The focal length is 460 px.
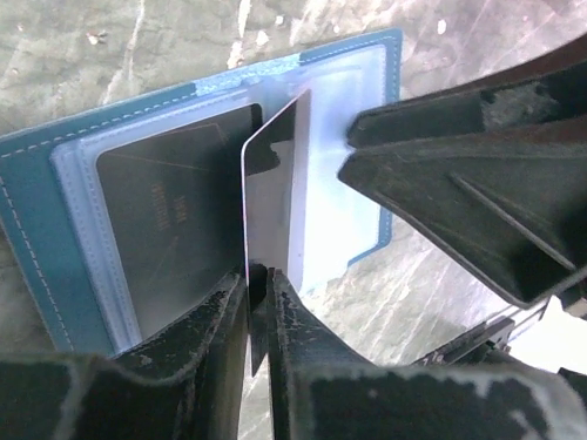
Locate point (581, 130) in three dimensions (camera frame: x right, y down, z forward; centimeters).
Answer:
(7.9, -2.5, 12.8)

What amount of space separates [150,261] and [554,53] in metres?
0.152

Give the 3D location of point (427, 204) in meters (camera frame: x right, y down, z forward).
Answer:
(0.046, -0.005, 0.160)

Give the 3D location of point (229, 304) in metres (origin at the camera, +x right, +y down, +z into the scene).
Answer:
(-0.016, 0.020, 0.111)

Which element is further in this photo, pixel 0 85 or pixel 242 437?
pixel 242 437

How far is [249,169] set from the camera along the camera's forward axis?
0.456 feet

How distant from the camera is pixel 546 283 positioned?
0.154 metres

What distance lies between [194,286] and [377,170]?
0.239 feet

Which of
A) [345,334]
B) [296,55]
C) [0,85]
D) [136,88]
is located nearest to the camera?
[0,85]

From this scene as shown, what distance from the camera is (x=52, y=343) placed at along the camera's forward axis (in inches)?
5.10

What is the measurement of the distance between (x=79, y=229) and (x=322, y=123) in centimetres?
9.7

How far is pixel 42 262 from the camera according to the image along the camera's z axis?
114 mm

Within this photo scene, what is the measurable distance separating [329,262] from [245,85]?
0.327ft

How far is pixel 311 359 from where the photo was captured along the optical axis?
0.075m

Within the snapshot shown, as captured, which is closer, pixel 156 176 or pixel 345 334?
pixel 156 176

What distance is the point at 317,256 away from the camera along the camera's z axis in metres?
0.205

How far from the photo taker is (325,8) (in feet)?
0.522

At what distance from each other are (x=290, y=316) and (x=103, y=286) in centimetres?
5.8

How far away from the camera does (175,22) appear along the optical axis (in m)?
0.122

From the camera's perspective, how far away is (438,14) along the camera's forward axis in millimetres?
211

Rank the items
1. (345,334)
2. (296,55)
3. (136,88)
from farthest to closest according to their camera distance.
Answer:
(345,334), (296,55), (136,88)

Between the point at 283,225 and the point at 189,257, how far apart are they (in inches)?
1.59

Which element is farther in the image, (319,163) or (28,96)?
(319,163)
